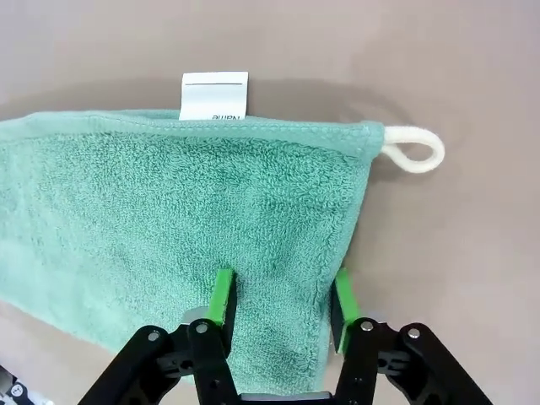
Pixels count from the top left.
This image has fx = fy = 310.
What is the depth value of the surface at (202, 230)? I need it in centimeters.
14.0 centimeters

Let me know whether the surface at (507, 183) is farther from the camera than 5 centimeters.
yes

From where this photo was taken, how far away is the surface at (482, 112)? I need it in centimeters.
11.0 centimeters

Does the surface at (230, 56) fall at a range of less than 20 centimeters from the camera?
yes

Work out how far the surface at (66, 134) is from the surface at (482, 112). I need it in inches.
8.2 inches

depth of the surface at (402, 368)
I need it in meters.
0.089 meters

